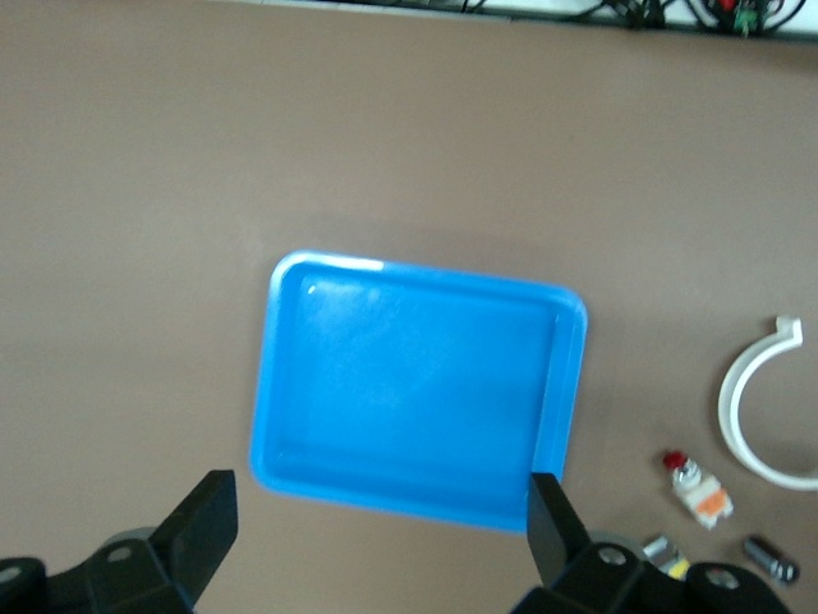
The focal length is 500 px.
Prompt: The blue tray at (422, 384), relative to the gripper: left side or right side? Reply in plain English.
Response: In this image, the blue tray at (422, 384) sits on the gripper's right.

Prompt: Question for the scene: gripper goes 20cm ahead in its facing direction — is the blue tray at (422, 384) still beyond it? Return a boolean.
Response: True

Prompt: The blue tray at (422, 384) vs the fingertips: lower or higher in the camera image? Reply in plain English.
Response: The blue tray at (422, 384) is higher in the camera image.

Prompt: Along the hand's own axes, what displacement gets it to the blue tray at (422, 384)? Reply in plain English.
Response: Measured from the fingertips in the gripper frame, the blue tray at (422, 384) lies 2.0cm to the right, 5.1cm down and 38.5cm forward.

